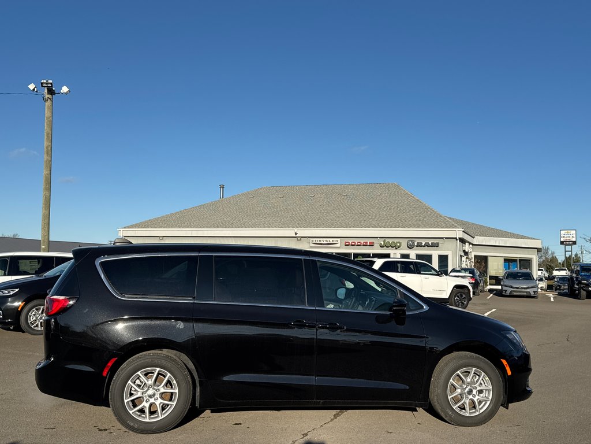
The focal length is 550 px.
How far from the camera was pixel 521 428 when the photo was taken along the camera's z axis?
5.42 m

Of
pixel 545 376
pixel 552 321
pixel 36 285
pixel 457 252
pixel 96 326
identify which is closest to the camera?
pixel 96 326

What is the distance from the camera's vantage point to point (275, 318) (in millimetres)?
5246

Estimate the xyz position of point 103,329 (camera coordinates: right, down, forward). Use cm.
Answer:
(-179, 100, 512)

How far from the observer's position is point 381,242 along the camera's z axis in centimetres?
3384

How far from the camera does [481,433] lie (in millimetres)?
5285

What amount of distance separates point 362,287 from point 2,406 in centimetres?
407

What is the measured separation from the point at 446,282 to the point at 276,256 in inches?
613

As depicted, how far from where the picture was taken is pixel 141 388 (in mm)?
5141

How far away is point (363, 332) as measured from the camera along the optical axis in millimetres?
5316

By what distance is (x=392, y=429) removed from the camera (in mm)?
5359

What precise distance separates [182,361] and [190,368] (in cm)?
10

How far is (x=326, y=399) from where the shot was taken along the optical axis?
5.28 m

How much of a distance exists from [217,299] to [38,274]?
360 inches

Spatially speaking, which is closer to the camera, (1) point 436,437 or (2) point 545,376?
(1) point 436,437

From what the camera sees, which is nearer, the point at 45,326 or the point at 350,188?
the point at 45,326

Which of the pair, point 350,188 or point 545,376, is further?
point 350,188

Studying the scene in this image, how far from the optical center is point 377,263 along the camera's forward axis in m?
19.2

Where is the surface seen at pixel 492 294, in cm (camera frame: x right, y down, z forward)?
(1142, 420, 3188)

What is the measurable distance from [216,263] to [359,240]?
29062mm

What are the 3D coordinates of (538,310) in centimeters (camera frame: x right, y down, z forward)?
(900, 328, 2039)

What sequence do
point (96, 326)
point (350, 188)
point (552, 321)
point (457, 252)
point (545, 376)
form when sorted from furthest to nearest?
1. point (350, 188)
2. point (457, 252)
3. point (552, 321)
4. point (545, 376)
5. point (96, 326)

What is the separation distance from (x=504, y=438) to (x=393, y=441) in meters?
1.07
